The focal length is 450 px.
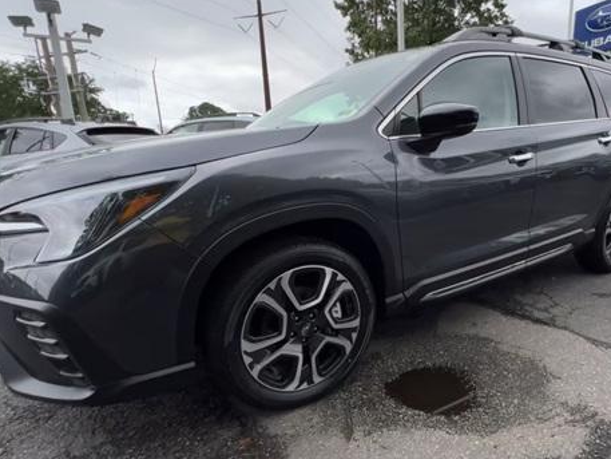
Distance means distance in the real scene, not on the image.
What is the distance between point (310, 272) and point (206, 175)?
65 cm

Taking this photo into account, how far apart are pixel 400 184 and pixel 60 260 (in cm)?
150

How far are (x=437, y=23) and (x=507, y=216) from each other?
1778 centimetres

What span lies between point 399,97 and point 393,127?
191mm

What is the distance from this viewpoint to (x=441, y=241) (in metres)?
2.42

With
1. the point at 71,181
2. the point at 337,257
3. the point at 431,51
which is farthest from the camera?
the point at 431,51

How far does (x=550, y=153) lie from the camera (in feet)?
9.49

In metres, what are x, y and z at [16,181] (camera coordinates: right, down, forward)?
(-1.20, -0.20, 1.90)

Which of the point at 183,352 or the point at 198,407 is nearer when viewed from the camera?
the point at 183,352

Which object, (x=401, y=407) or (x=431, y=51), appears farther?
(x=431, y=51)

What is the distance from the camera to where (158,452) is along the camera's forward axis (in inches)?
75.6

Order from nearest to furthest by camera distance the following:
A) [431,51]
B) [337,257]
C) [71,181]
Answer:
[71,181], [337,257], [431,51]

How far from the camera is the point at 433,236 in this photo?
2376 millimetres

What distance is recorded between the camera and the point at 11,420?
2.19 m

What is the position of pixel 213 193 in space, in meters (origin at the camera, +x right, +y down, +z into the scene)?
(-0.36, -0.14, 1.74)

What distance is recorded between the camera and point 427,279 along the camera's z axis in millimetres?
2420

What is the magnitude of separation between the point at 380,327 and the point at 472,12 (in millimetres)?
18645

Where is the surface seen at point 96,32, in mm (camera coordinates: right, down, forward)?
(-8806, -8310, 19163)

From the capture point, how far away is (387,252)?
2.23m

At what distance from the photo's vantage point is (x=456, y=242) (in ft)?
8.15

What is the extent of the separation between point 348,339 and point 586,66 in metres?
2.96

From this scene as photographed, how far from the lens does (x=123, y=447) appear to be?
1.97 metres

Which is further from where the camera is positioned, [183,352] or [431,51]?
[431,51]
